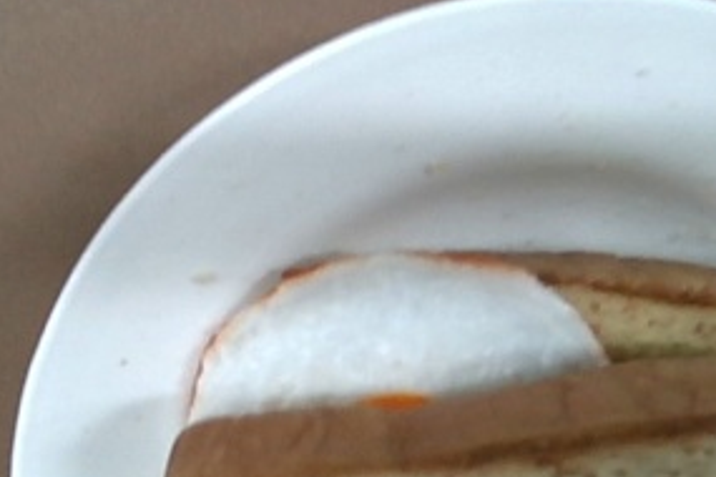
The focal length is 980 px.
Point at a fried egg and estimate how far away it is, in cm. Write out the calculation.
Location: (393, 337)
Endpoints: (206, 348), (570, 307)
Size in the image = √((570 - 206)² + (348 - 307)²) = 366 px
Actual size ≈ 7.5 cm
Depth = focal length · actual size / size in the image = 980 · 7.5 / 366 = 20.1 cm
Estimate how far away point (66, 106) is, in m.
0.208
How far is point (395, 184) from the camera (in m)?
0.198
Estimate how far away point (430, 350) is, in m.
0.195
